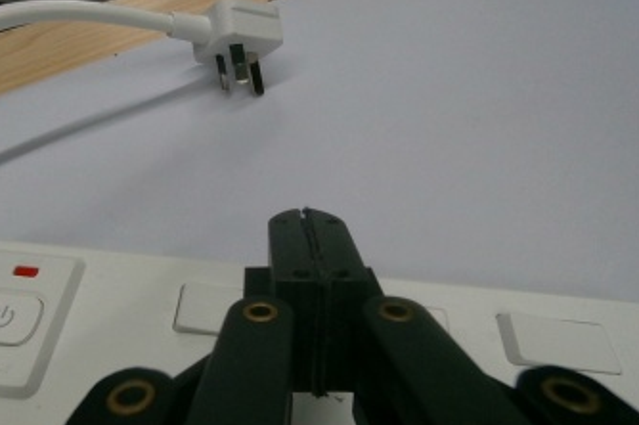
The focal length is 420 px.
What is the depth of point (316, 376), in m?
0.081
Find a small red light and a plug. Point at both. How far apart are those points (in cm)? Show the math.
Small red light: pixel (25, 270), depth ≈ 11.5 cm
Plug: pixel (243, 33), depth ≈ 18.0 cm
Gap in the image plane ≈ 11.2 cm
Depth gap = 18.0 - 11.5 = 6.5 cm
Straight-line distance = sqrt(gap in the image plane^2 + depth gap^2) = sqrt(11.2^2 + 6.5^2) = 12.9 cm
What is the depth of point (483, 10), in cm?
26.7
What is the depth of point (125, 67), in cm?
21.4
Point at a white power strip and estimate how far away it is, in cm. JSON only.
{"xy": [62, 314], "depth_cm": 10.9}
